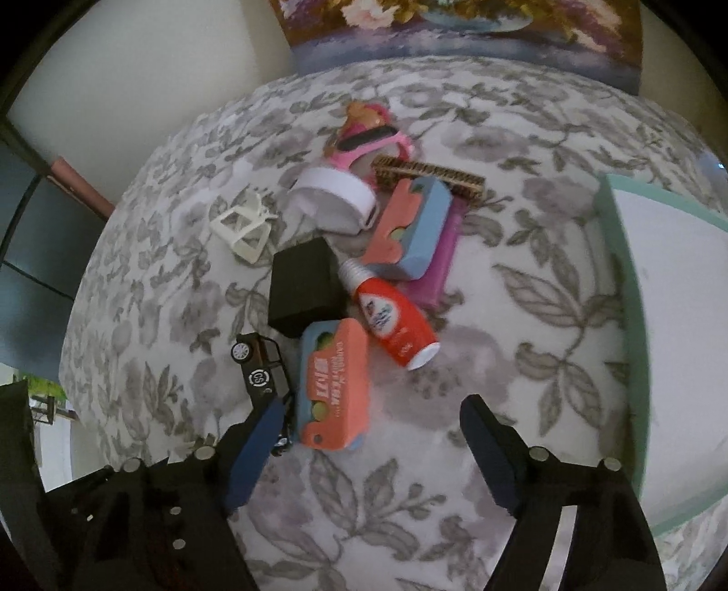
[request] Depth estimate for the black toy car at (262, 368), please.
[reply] 148 mm
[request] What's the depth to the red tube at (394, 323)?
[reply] 143 mm
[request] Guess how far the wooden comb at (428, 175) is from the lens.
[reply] 166 mm
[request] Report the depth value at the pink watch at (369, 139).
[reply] 158 mm
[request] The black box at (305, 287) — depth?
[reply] 156 mm
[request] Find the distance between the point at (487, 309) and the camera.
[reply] 153 mm
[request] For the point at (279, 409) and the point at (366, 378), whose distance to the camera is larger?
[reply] The point at (366, 378)
